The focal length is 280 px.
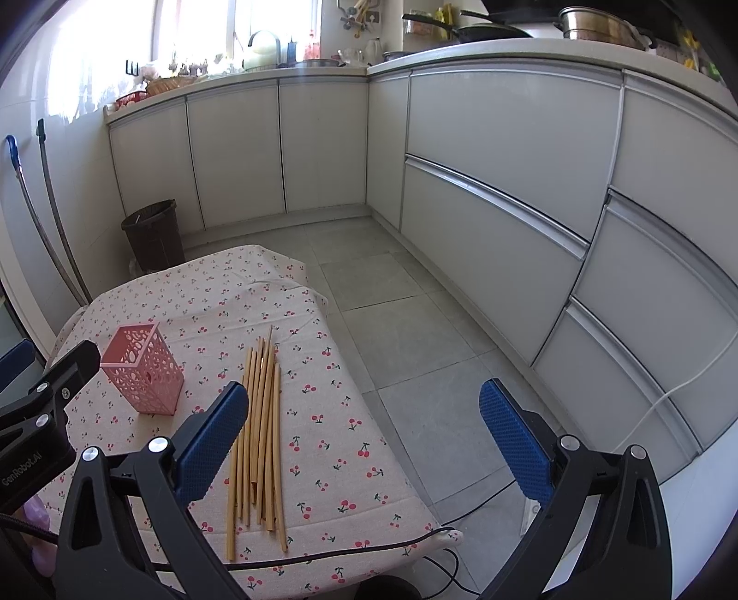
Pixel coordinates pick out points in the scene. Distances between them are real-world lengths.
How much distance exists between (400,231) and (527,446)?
42.44 inches

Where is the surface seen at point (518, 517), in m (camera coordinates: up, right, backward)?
(-0.417, 0.304, -0.380)

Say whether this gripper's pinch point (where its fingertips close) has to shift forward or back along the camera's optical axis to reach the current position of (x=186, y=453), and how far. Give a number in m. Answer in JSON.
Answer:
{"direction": "back", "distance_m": 0.068}

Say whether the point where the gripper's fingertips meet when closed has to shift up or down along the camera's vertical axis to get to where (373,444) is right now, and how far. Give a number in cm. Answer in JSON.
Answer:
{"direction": "down", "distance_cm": 11.3}

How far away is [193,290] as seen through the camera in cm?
48.5

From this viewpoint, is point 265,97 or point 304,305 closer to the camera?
point 304,305

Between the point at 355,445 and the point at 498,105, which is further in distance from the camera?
the point at 498,105

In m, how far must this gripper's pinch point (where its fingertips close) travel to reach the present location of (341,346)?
0.623

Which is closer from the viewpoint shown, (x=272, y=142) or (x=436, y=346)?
(x=436, y=346)

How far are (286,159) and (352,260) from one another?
553mm

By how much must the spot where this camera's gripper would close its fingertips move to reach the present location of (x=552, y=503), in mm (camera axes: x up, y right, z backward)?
(-9, 42, 87)

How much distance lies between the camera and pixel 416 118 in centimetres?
76.1

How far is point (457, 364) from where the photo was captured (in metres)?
0.697

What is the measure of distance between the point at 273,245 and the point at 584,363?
1185 mm

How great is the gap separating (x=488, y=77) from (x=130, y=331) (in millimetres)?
817

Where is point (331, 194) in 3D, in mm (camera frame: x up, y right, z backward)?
(529, -155, -1285)

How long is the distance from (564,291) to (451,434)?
14.74 inches

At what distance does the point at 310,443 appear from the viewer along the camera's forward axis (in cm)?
27.9

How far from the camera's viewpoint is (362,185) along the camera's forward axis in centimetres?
130.7

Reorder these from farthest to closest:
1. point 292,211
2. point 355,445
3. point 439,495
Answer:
point 292,211 > point 439,495 > point 355,445

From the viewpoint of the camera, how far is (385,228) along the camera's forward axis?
1303mm

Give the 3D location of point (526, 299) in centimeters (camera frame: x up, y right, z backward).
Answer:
(1.3, 35.8, -55.8)

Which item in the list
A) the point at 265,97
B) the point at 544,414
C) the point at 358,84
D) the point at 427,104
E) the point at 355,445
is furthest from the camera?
the point at 358,84

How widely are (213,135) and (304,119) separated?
1.299 ft

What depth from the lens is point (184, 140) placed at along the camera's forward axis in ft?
2.834

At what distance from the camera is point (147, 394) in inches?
10.05

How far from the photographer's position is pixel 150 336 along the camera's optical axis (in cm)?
26.1
